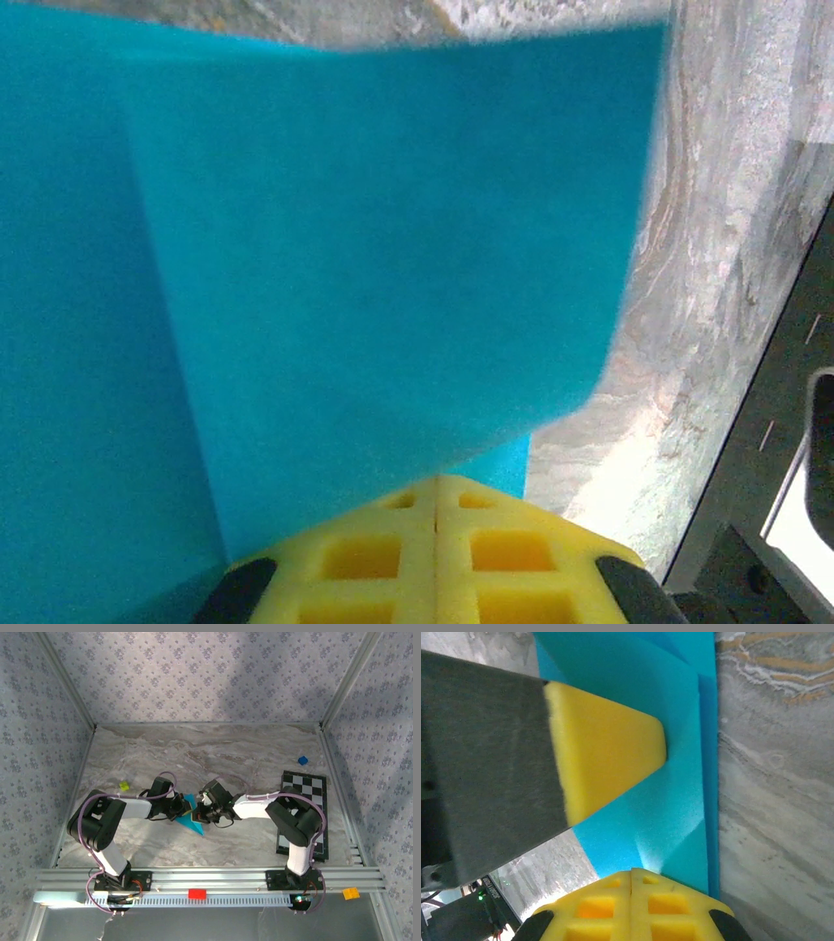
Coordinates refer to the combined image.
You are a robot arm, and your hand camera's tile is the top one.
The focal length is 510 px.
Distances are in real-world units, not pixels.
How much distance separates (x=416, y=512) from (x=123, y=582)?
37 mm

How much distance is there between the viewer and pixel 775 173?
0.693 feet

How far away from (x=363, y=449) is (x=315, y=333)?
0.072 feet

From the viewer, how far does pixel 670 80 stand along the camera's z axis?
0.112m

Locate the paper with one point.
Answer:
(392, 235)

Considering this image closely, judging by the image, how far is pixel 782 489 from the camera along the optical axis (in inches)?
13.59

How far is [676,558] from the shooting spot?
37.1 centimetres

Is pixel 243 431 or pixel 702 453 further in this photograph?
pixel 702 453

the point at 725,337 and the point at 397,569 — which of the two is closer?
the point at 397,569

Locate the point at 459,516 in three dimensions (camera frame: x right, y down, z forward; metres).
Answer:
(0.005, 0.029, 0.074)

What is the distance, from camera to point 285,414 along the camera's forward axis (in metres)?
0.064

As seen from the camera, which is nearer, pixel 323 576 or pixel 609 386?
pixel 323 576

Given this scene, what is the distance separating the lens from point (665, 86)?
11.1cm

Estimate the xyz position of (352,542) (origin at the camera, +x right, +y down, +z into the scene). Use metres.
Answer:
(-0.010, 0.032, 0.070)

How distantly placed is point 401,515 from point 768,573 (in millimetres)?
108

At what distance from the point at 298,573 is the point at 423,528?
0.018 m

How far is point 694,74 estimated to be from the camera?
119 millimetres

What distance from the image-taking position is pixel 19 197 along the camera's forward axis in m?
0.038
